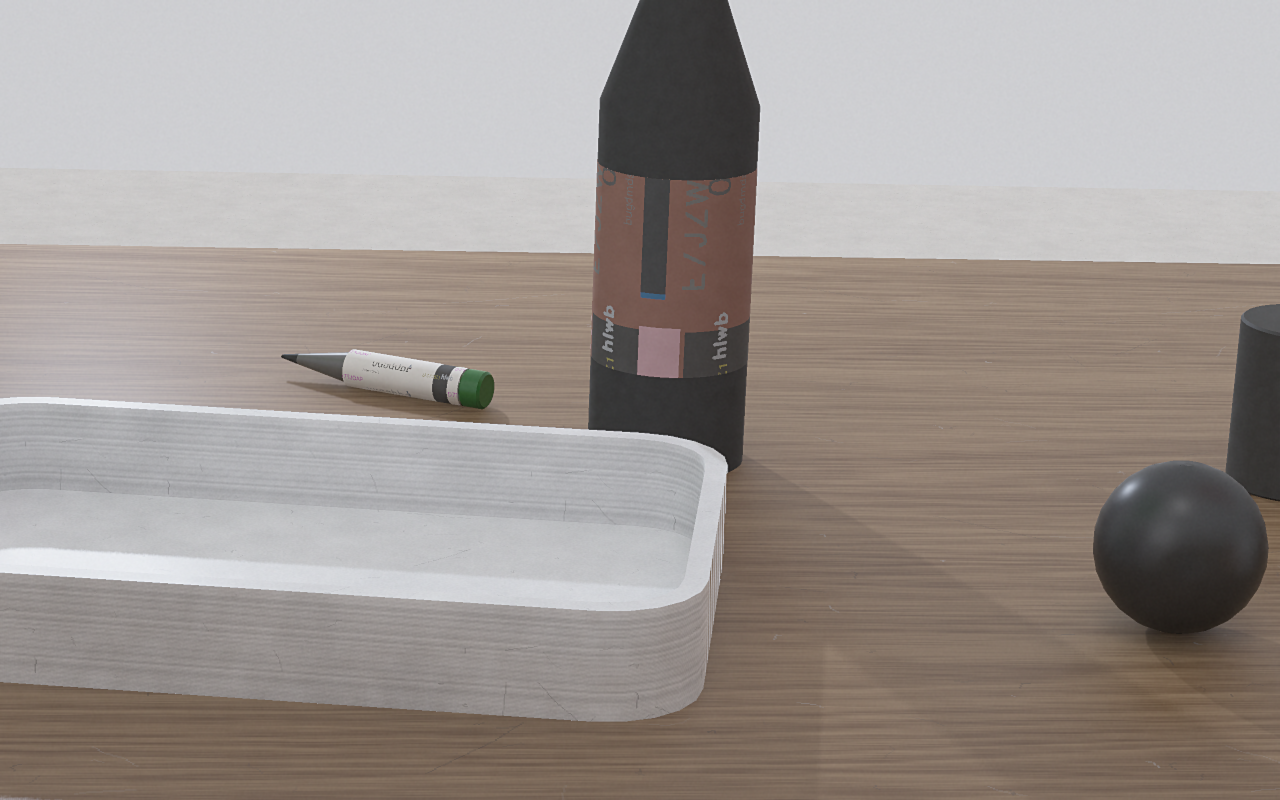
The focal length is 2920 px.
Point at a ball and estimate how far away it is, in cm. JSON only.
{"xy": [1180, 547], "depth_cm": 93.0}
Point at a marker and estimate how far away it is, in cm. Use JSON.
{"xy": [403, 376], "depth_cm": 118.0}
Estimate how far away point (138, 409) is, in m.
1.04
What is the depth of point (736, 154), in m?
1.07
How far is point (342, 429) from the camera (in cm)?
103.4
